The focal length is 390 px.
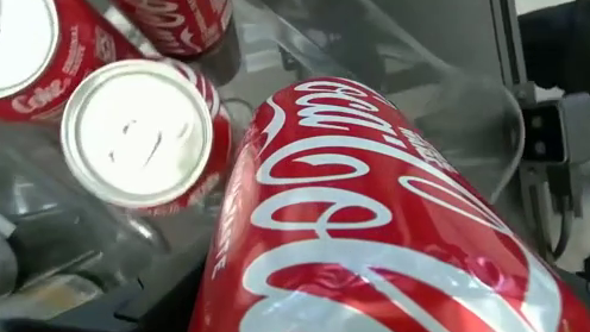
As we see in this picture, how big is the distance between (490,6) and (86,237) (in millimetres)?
344

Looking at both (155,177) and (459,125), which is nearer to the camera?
(155,177)

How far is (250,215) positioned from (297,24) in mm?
243

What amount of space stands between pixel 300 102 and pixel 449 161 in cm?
22.2

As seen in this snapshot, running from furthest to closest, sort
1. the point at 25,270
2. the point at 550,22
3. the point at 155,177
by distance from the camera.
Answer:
1. the point at 550,22
2. the point at 25,270
3. the point at 155,177

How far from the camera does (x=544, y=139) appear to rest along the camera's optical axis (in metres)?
0.264

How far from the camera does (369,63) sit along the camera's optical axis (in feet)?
0.950

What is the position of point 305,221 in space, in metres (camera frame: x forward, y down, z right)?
(0.062, 0.009, 0.002)

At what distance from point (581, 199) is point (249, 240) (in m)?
0.289

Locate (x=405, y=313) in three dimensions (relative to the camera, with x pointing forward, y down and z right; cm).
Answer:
(4.9, 1.9, 1.4)

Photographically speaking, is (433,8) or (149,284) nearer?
(149,284)

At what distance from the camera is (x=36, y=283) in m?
0.246

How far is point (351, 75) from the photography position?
0.288 meters

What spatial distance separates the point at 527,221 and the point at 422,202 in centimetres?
29.0

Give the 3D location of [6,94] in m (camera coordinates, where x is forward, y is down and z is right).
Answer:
(0.136, -0.024, -0.098)

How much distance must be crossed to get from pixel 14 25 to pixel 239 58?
0.510ft

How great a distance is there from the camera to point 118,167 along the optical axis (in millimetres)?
142

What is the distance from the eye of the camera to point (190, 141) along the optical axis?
146 millimetres

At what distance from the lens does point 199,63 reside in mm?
274

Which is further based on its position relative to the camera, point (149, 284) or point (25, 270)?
point (25, 270)

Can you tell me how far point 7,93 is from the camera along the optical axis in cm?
13.6

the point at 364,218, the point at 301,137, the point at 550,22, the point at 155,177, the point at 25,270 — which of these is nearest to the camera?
the point at 364,218

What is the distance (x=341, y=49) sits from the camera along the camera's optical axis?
287mm
